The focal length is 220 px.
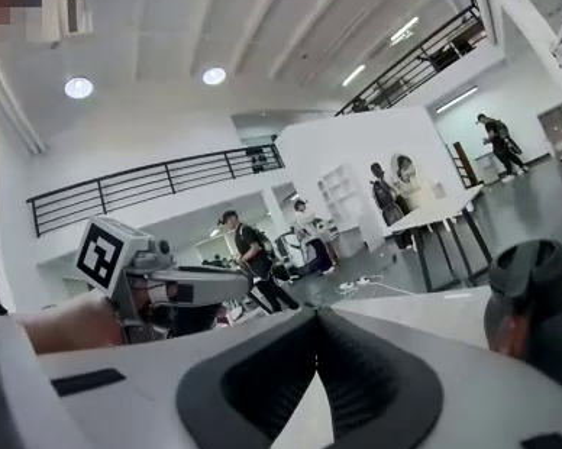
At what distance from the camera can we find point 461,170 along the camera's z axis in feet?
11.87

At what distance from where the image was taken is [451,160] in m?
2.64

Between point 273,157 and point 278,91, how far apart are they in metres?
2.50

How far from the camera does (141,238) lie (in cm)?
22.6

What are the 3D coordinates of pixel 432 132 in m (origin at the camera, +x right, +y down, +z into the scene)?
(2.375, -1.445, 2.743)

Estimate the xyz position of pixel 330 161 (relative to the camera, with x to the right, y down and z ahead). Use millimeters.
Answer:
(1076, -1380, 4543)

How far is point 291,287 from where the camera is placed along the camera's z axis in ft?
14.41

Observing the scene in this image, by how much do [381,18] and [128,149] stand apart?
796.9 centimetres

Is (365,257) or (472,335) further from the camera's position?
(365,257)

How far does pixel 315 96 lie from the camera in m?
7.47

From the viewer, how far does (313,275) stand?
440.3 cm

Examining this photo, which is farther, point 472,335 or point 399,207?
point 399,207

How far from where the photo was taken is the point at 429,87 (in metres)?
3.45

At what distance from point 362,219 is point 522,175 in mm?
3588

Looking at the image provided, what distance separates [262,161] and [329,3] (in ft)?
15.73

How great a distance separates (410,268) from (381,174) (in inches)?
76.78

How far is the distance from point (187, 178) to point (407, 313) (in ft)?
17.09

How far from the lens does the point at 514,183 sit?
8.845 feet

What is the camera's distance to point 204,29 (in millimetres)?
4042

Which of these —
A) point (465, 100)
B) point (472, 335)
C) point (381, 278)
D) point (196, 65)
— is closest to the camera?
point (472, 335)

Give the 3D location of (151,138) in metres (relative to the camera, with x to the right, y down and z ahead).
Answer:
(-3.077, -1.907, 4.612)

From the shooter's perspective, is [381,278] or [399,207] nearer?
[381,278]

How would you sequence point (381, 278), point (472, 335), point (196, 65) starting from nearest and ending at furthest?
point (472, 335), point (381, 278), point (196, 65)
